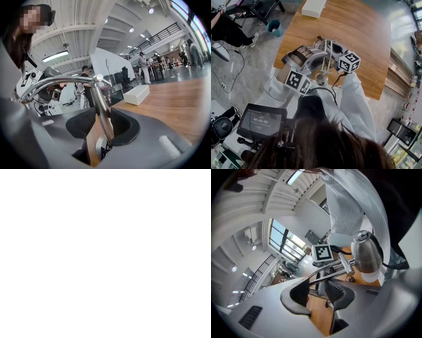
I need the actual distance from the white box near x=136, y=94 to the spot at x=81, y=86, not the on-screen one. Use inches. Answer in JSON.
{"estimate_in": 47.6}

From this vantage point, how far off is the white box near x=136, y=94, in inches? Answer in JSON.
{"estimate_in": 13.7}

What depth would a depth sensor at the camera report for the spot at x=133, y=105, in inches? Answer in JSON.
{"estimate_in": 13.6}

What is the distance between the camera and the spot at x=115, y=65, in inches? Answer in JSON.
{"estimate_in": 141.2}

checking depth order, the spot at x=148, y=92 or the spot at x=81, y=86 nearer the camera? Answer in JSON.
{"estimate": "spot at x=148, y=92"}

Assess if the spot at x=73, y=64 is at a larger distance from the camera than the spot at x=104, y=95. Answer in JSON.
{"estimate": true}

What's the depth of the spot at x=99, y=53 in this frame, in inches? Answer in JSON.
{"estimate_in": 123.7}

